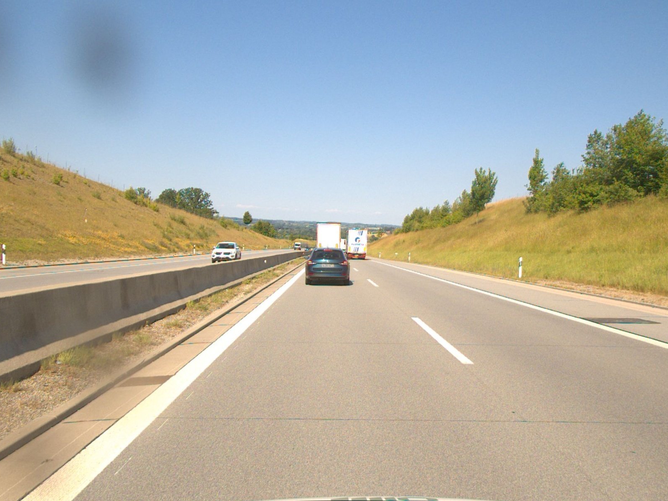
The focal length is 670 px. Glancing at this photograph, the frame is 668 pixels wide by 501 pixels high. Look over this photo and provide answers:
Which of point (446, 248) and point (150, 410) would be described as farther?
point (446, 248)

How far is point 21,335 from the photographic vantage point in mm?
7594

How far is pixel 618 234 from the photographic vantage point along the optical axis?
3278cm

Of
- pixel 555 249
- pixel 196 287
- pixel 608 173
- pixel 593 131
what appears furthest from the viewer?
pixel 593 131

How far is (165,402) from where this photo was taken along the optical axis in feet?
21.8

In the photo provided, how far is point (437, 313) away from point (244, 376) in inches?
337

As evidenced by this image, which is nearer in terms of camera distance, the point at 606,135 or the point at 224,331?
the point at 224,331

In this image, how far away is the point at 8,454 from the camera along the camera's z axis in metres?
5.06

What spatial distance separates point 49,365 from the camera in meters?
7.74

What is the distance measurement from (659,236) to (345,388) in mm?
24605

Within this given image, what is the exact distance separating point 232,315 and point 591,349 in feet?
26.5

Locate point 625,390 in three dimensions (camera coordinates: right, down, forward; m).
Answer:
(3.20, 1.47, 7.34)

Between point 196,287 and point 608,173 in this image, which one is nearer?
point 196,287

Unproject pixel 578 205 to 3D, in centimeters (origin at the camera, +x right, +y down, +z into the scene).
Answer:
(1878, -330, 5128)

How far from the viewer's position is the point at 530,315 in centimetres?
1572

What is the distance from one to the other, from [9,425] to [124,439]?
45.3 inches

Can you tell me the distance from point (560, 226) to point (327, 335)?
4064 cm

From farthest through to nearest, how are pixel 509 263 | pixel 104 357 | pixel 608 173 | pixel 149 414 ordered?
pixel 608 173 > pixel 509 263 > pixel 104 357 > pixel 149 414

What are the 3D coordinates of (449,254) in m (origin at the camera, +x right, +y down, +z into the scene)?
(11.78, 0.42, 68.64)

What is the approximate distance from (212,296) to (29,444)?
43.9 ft

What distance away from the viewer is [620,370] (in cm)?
856

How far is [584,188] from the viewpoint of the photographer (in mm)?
49791

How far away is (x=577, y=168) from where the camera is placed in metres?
58.1
